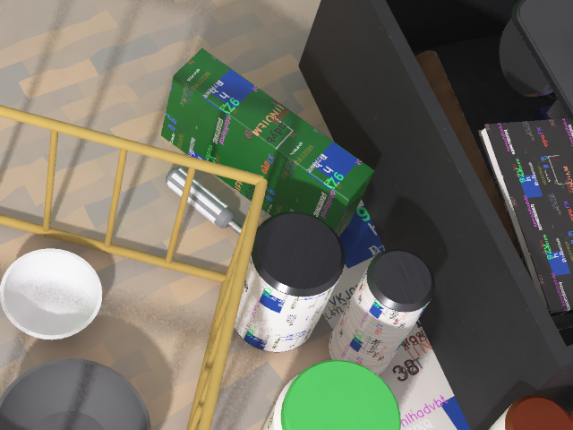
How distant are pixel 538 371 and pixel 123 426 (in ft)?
1.04

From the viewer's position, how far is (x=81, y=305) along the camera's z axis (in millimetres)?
1040

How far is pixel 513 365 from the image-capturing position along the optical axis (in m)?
0.97

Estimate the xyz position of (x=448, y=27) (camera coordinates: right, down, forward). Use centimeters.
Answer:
(15.5, -18.0, 123.6)

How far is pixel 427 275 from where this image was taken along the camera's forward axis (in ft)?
3.18

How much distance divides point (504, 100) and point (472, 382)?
12.78 inches

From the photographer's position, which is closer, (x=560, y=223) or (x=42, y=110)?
(x=560, y=223)

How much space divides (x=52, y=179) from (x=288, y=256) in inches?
7.57

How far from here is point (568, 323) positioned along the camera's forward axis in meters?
1.11

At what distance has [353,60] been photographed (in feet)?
3.62

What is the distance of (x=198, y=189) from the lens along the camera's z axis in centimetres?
110.4

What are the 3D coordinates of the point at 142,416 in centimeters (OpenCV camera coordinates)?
(-10.8, 15.1, 96.9)

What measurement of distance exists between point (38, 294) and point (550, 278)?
0.40m

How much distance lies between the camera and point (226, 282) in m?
1.07

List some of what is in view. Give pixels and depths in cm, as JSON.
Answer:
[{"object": "can", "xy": [382, 309], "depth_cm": 95.8}]

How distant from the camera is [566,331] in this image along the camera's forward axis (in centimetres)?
112.4

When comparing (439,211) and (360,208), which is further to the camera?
(360,208)

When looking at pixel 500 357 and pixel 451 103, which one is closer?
pixel 500 357
